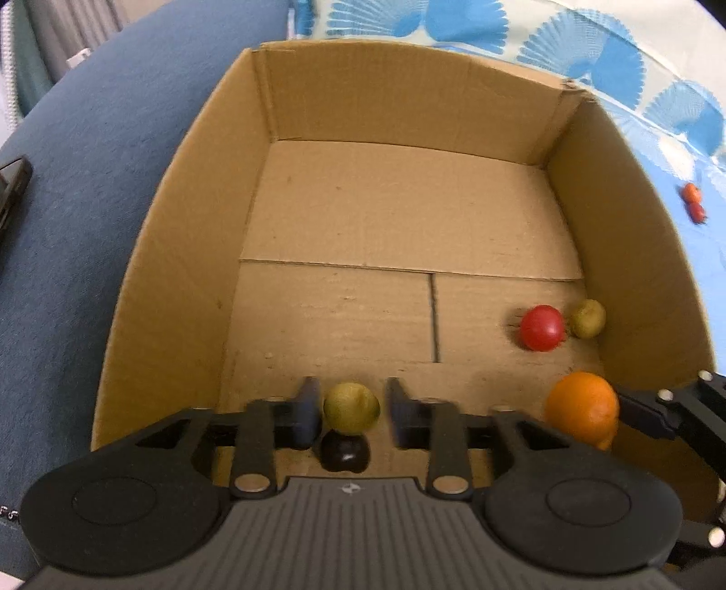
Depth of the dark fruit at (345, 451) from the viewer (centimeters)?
It's about 16 cm away.
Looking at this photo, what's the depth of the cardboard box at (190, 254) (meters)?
Around 0.15 m.
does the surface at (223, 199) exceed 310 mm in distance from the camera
No.
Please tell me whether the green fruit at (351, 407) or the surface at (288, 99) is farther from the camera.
That's the surface at (288, 99).
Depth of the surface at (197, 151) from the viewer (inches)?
Its depth is about 6 in.
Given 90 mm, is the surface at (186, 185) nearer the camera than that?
No.
